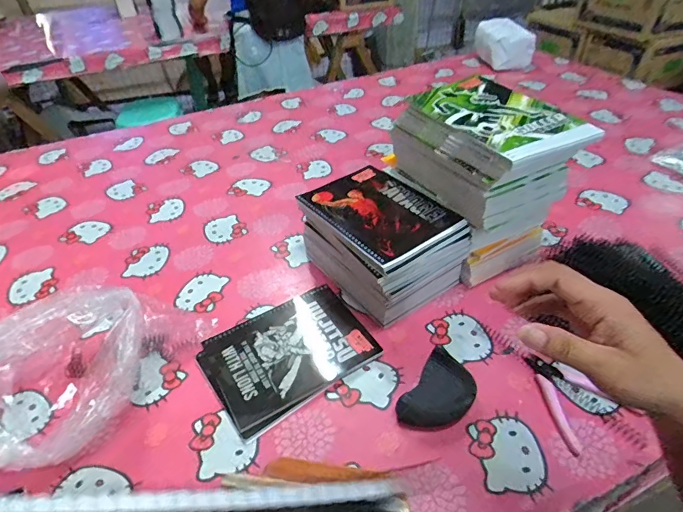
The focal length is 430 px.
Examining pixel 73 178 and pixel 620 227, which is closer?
pixel 620 227

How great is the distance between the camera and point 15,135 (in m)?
1.98

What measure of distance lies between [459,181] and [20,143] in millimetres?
2231

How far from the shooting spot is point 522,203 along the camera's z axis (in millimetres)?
577

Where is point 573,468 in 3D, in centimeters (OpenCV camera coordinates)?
(23.8, 21.8, 44.6)

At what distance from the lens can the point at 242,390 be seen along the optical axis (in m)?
0.51

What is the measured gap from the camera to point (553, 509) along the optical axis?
0.42 m

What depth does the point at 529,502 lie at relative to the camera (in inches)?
16.61

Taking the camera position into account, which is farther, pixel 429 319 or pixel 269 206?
pixel 269 206

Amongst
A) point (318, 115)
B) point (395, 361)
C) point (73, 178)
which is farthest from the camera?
point (318, 115)

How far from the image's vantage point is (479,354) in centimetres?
55.3

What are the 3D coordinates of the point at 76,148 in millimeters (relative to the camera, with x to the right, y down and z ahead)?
(-688, -279, 1094)

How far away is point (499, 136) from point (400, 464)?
15.19 inches

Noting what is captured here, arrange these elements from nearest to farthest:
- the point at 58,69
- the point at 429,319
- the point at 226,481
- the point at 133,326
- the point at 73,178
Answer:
the point at 226,481 < the point at 133,326 < the point at 429,319 < the point at 73,178 < the point at 58,69

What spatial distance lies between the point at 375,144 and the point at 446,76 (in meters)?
0.57

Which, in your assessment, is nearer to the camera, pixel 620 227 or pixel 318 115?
pixel 620 227

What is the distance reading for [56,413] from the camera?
20.02 inches

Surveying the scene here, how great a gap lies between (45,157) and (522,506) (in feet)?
3.92

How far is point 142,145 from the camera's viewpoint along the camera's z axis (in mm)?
1078

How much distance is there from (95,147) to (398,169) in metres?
0.83

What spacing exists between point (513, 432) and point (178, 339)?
17.04 inches

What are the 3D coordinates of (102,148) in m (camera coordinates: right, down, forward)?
(-0.610, -0.274, 1.076)

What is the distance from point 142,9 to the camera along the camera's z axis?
7.606ft
